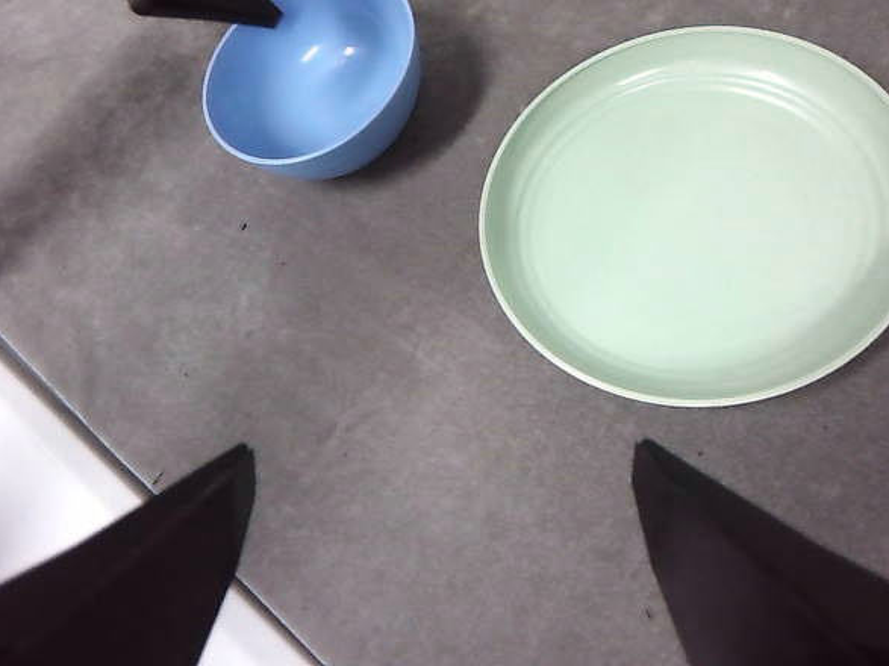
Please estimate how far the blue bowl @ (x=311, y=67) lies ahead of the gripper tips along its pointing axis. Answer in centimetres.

37.0 centimetres.

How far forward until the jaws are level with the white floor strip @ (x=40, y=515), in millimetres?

219 millimetres.

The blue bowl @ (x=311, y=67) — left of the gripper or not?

Yes.

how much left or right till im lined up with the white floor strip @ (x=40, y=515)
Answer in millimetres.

Left 233 millimetres.

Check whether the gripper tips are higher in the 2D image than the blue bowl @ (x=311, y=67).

No.

